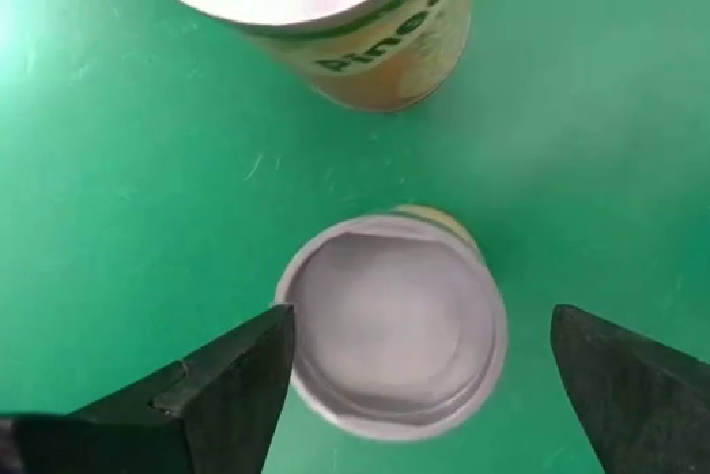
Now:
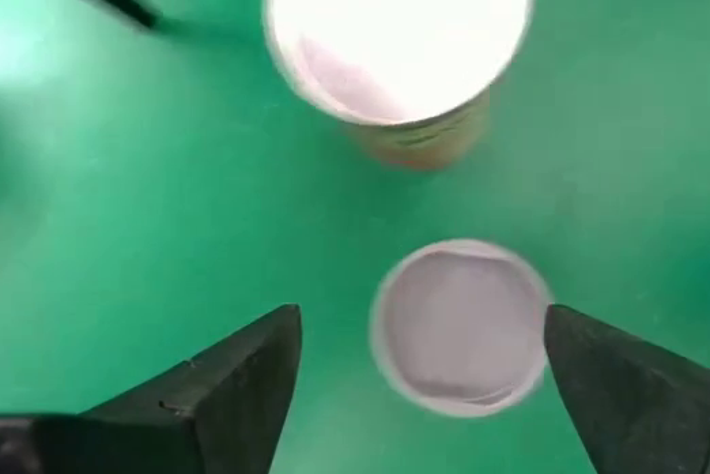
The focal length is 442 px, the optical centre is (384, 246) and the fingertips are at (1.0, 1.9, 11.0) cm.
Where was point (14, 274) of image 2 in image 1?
out of view
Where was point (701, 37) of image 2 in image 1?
out of view
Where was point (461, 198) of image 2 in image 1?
[436, 148]
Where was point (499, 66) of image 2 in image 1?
out of view
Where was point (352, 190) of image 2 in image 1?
[298, 138]
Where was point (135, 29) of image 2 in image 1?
out of view
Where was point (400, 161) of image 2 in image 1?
[344, 95]
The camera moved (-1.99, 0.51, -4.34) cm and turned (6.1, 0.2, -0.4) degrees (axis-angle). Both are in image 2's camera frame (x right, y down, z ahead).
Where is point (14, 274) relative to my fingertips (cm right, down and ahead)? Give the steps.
In image 1: out of view, so can't triangulate
Depth by eye ≈ 24.5 cm
Right of the camera ≈ -20.8 cm
Down from the camera ≈ 1.6 cm
Offset = (right, down, depth) - fingertips = (-20.8, 1.6, 24.5) - (1.0, 1.9, 11.0) = (-21.8, -0.3, 13.5) cm
Between the fingers? no
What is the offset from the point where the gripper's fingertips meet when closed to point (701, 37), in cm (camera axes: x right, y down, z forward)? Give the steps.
In image 1: out of view, so can't triangulate
Depth by eye ≈ 19.2 cm
Right of the camera ≈ 14.0 cm
Down from the camera ≈ -9.2 cm
Offset = (right, down, depth) - fingertips = (14.0, -9.2, 19.2) - (1.0, 1.9, 11.0) = (13.0, -11.1, 8.2) cm
Between the fingers? no
